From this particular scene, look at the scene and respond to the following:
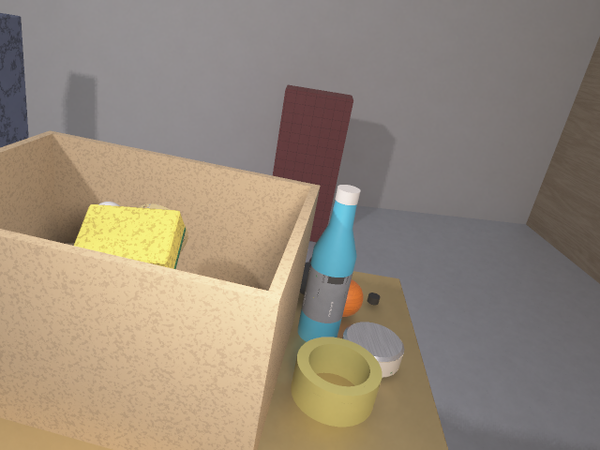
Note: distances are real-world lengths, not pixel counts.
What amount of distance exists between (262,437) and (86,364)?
0.210m

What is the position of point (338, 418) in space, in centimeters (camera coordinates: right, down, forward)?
(4.4, 22.4, 57.1)

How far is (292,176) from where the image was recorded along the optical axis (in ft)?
9.540

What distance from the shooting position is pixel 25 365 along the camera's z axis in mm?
467

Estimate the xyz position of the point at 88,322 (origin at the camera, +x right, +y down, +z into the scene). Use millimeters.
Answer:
(-191, 88, 434)

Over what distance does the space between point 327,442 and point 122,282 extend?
30.2 centimetres

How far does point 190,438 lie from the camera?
47.0cm

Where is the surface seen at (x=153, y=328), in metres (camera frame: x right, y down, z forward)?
(-0.129, 0.091, 0.426)

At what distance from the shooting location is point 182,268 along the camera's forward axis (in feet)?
2.426

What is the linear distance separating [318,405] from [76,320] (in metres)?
0.288

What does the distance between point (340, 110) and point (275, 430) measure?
236.6 centimetres

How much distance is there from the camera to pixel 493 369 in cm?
220.7

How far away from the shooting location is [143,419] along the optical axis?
470 mm

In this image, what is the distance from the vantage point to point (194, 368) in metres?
0.436

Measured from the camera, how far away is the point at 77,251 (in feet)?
1.347

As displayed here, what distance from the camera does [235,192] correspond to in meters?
0.678

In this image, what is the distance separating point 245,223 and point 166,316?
11.43 inches
